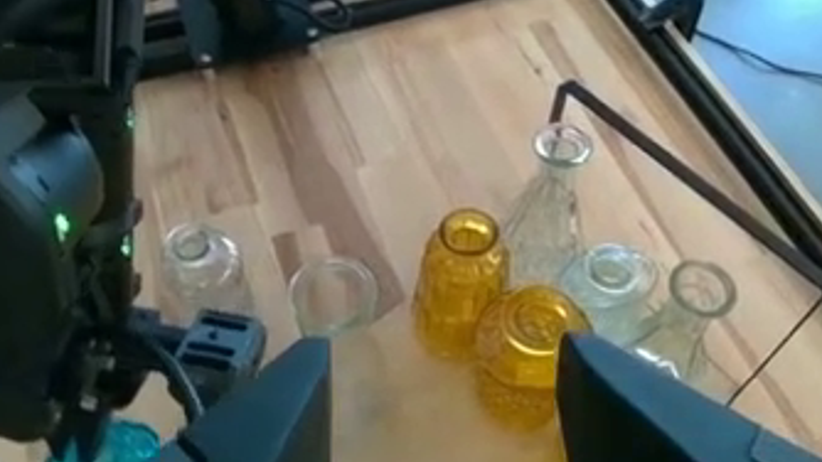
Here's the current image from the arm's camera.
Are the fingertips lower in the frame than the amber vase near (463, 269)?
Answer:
yes
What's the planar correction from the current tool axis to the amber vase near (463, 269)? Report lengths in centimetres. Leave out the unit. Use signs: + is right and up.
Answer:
[4, -14]
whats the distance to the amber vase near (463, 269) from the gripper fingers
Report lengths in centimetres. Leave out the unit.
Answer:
38
